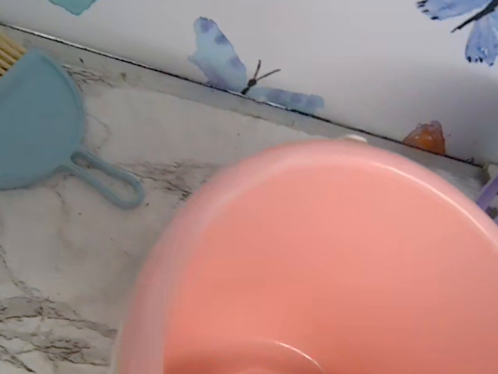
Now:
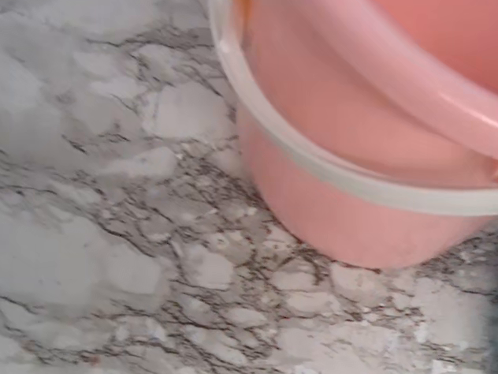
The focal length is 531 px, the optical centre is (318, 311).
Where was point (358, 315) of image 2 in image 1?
out of view
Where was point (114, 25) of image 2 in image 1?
out of view
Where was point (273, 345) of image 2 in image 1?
out of view
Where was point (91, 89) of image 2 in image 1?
out of view
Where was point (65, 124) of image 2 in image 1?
out of view
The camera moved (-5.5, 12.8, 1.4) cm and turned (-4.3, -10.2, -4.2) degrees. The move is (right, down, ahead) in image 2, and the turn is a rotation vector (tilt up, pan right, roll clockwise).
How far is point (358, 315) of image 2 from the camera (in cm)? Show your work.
Same point in image 1: out of view, so can't triangulate
Estimated depth ≈ 33.0 cm
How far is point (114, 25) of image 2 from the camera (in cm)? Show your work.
Same point in image 1: out of view, so can't triangulate
Estimated depth ≈ 33.3 cm
